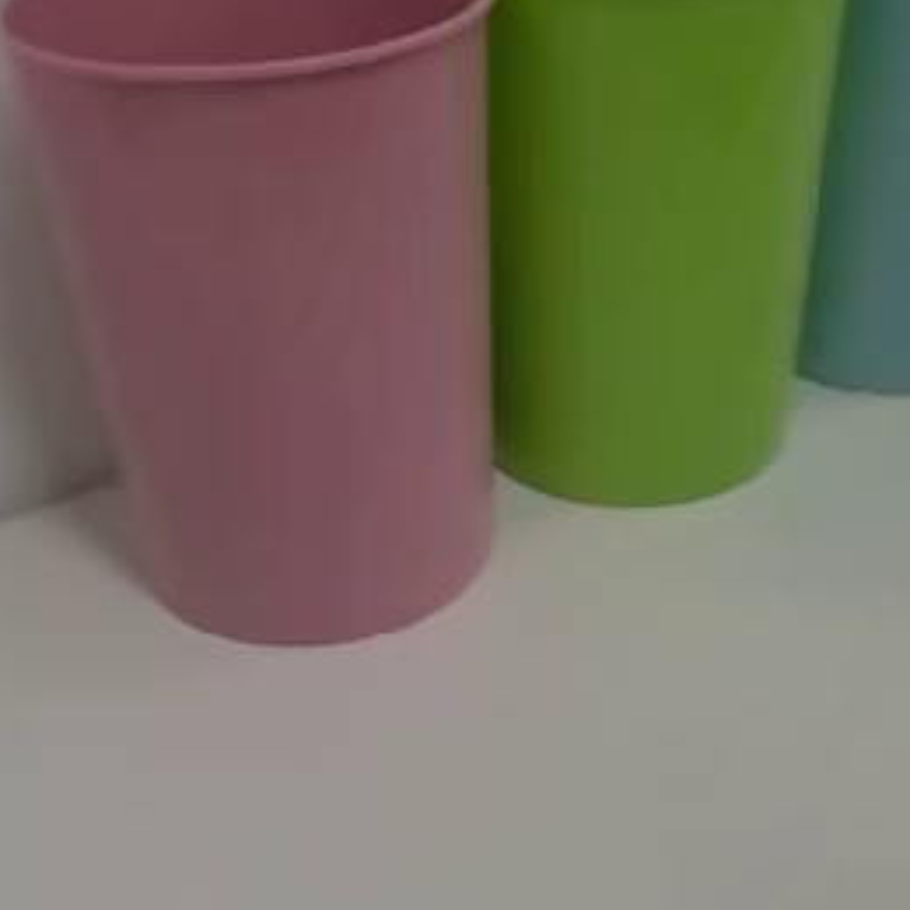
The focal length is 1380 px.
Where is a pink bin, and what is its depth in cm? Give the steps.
Pixel: (264, 281)
Opposite edges: (71, 292), (488, 292)
Span in pixels = 488 - 71 = 417 px
Physical span ≈ 14.5 cm
Depth = focal length × physical span / span in pixels = 1380 × 14.5 / 417 = 48.0 cm
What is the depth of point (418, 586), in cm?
54.3
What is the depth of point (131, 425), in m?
0.494
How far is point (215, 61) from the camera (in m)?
0.527
